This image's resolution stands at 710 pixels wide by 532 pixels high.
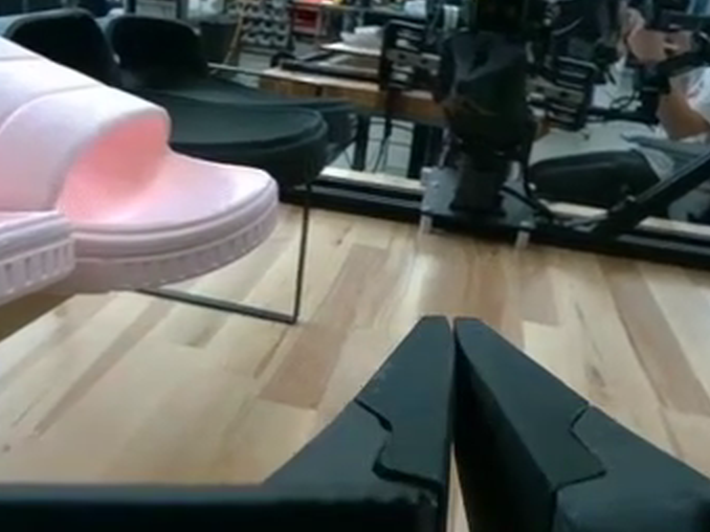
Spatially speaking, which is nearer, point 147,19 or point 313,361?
point 147,19

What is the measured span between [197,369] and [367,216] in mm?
367

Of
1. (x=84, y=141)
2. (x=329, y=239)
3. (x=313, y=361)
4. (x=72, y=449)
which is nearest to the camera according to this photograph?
(x=84, y=141)

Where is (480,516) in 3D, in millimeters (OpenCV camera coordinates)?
(16, 32, 87)

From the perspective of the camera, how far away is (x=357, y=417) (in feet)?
0.237

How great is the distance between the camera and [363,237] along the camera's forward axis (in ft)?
2.341

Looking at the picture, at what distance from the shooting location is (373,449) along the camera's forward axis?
65mm

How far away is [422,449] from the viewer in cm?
6.5

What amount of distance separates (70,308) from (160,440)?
0.574 ft

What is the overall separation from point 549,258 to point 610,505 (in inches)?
27.31

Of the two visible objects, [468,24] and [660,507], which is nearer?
[660,507]

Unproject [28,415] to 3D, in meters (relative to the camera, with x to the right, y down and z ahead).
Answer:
(-0.184, 0.084, 0.398)

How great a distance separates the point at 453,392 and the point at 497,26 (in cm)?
57.3

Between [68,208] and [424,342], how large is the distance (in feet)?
0.463

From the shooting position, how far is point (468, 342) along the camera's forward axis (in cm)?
9.4

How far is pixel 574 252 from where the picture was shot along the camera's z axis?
2.430ft

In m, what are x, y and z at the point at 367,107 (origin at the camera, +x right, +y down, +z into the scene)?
(0.035, -0.418, 1.775)

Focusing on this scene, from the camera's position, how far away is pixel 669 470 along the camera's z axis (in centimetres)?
6.1

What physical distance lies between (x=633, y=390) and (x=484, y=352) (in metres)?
0.441

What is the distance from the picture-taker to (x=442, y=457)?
6.5cm

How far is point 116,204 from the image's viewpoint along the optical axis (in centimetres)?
21.2

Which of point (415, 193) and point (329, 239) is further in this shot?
point (415, 193)

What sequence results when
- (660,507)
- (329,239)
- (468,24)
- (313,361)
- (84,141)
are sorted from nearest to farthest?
1. (660,507)
2. (84,141)
3. (313,361)
4. (468,24)
5. (329,239)
